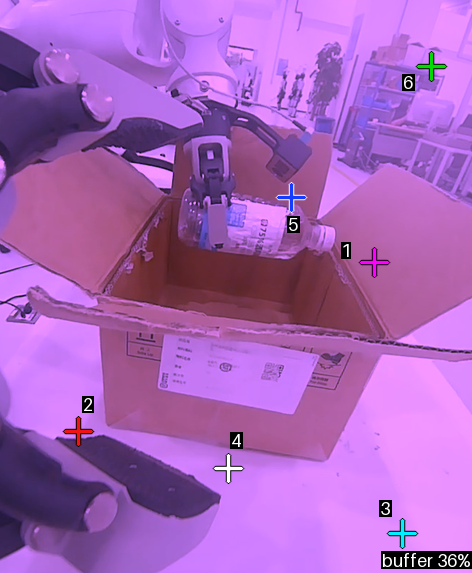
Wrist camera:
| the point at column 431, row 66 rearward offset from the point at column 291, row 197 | 493.0 cm |
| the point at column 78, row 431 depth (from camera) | 33.5 cm |
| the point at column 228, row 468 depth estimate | 33.1 cm |
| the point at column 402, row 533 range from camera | 30.3 cm |
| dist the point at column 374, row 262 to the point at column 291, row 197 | 19.5 cm |
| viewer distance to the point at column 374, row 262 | 36.4 cm |
